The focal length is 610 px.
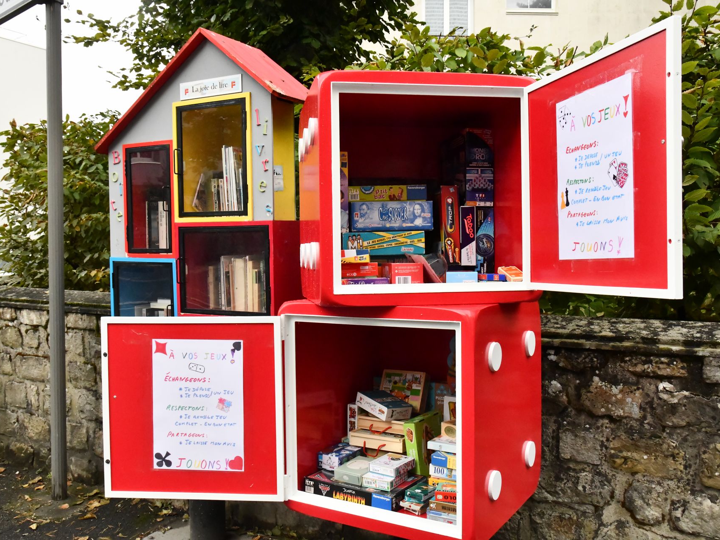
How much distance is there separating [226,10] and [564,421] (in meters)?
3.54

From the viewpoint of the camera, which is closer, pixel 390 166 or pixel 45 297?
pixel 390 166

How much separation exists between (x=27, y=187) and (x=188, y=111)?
3.04 metres

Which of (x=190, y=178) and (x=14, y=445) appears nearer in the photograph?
(x=190, y=178)

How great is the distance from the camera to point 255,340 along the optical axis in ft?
8.05

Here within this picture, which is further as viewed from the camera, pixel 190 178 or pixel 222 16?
pixel 222 16

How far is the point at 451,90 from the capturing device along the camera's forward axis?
2147 mm

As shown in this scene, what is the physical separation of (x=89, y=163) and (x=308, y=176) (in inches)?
129

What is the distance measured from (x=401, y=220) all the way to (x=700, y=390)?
133 centimetres

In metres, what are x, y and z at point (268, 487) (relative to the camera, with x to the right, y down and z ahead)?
(-0.37, 0.87, 2.45)

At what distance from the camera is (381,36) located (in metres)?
4.92

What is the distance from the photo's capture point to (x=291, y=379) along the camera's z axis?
2.43 meters

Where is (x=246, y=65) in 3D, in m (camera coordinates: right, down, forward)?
(-0.49, -0.88, 2.62)

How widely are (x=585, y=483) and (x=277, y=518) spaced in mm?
1654

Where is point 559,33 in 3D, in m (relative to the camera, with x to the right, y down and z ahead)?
(3.33, -3.97, 10.29)

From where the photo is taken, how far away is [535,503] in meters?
2.70

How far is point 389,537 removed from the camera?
3042mm

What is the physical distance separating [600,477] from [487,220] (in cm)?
117

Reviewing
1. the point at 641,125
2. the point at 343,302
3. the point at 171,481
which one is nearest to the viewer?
the point at 641,125

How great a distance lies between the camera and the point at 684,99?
8.20ft

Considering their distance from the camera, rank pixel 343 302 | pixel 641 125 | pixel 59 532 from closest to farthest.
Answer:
pixel 641 125, pixel 343 302, pixel 59 532

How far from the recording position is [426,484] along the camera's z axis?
2.41 meters

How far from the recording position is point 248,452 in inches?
97.3
